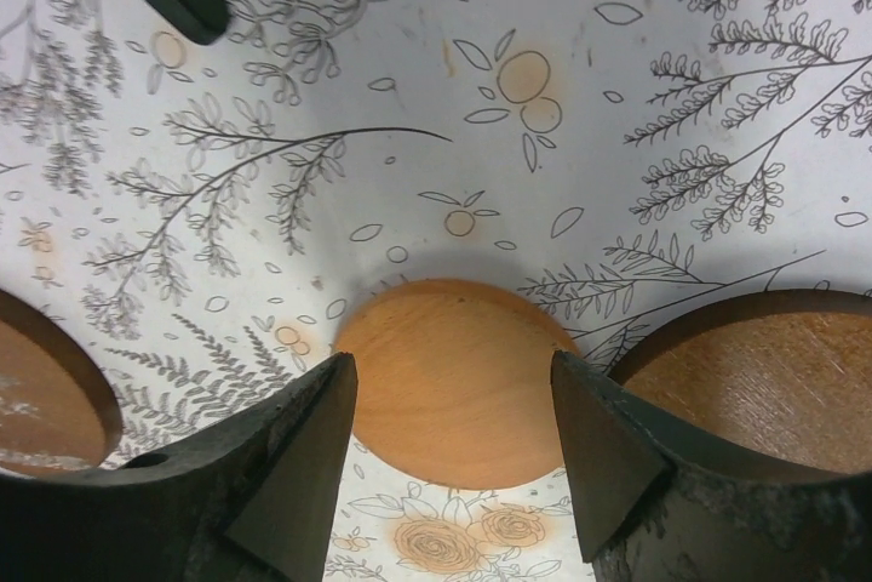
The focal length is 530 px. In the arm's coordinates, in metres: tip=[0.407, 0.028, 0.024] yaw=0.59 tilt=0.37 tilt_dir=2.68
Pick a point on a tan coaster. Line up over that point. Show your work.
Tan coaster: pixel (452, 344)
Where the gripper would land: (461, 333)
Error right in the image ~ -0.003 m
Error up in the image ~ -0.004 m
Image right, in the arm's axes = (cos(yaw), sin(yaw)) = (cos(0.59), sin(0.59)) = (0.831, 0.556)
Image up, in the arm's axes = (-sin(yaw), cos(yaw)) = (-0.556, 0.831)
Move = error right * image right + error up * image up = -0.003 * (0.831, 0.556) + (-0.004) * (-0.556, 0.831) = (0.000, -0.005) m
New position = tip + move = (0.407, 0.028) + (0.000, -0.005) = (0.407, 0.023) m
Length of the move = sqrt(0.000**2 + (-0.005)**2) = 0.005 m
Lined up before moving (within 0.02 m)? 0.005 < 0.02, so yes
